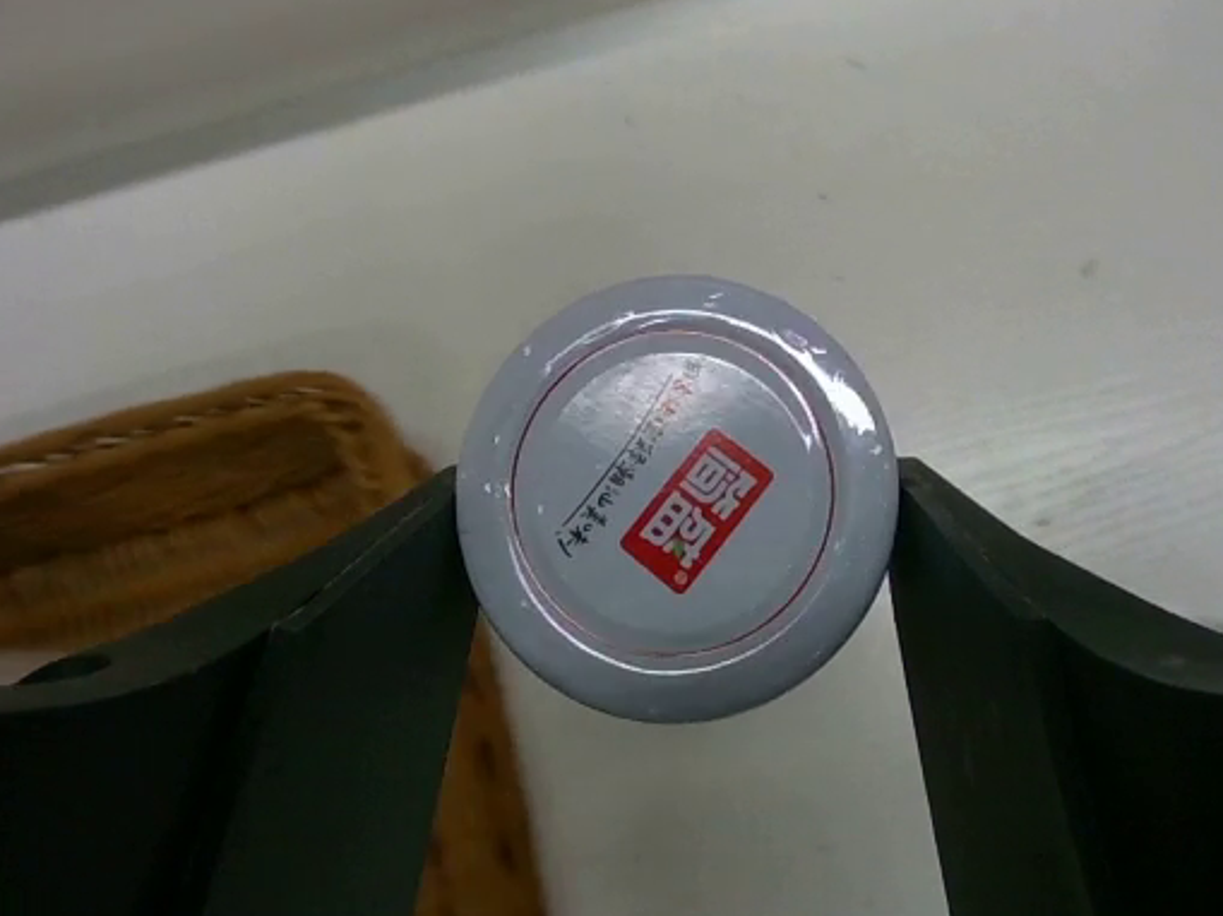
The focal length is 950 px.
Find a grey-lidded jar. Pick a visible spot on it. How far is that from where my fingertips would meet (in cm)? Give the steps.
Where the fingertips would meet: pixel (683, 484), depth ≈ 14.9 cm
Grey-lidded jar: pixel (676, 479), depth ≈ 12.8 cm
Forward = object depth − fingertip depth = 12.8 − 14.9 = -2.1 cm
Right of the fingertips ≈ 0.0 cm
Down from the fingertips ≈ -0.3 cm
Total distance = √(forward² + right² + down²) = √((-2.1)² + 0.0² + (-0.3)²) = 2.1 cm
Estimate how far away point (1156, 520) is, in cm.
29.9
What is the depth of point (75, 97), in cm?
37.8
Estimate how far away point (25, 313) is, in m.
0.372
